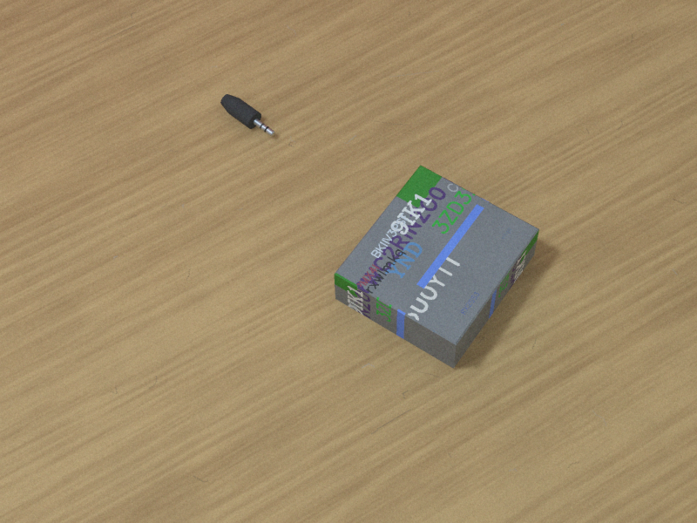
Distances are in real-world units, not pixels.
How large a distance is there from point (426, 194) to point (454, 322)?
2.92 inches

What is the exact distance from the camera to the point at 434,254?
648mm

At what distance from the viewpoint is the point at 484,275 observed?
0.64 m

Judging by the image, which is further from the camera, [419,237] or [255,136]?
[255,136]

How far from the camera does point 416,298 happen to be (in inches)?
25.02

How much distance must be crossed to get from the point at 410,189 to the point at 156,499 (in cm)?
19.9

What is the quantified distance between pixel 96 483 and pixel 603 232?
0.29m

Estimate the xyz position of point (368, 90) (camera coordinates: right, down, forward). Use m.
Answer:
(0.011, -0.096, 0.735)

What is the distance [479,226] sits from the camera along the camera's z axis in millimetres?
656

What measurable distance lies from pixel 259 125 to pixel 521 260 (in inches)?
6.51

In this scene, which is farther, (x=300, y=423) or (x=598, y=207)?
(x=598, y=207)

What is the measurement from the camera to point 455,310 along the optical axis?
632 mm

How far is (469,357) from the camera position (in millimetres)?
648

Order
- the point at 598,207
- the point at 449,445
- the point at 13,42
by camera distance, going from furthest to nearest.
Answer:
1. the point at 13,42
2. the point at 598,207
3. the point at 449,445

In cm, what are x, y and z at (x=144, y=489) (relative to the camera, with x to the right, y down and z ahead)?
(-9.6, 10.7, 61.6)

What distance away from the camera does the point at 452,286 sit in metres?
0.64

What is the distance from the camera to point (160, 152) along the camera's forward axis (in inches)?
28.17
